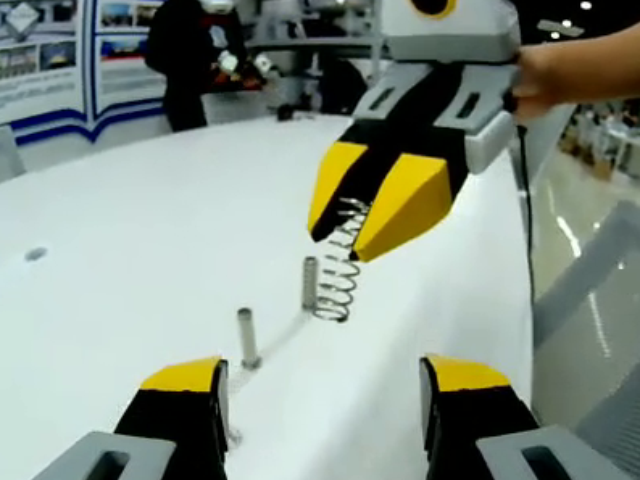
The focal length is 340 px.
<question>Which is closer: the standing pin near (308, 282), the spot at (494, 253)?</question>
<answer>standing pin near (308, 282)</answer>
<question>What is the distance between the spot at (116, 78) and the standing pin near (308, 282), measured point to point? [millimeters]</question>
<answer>2304</answer>
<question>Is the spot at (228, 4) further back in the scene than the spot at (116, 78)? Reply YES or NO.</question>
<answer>NO</answer>
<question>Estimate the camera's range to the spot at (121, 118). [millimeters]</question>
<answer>1972</answer>
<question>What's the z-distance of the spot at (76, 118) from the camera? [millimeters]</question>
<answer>1668</answer>
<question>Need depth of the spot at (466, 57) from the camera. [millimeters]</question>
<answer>155</answer>
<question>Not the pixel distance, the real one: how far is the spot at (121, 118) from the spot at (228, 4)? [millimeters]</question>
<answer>1234</answer>
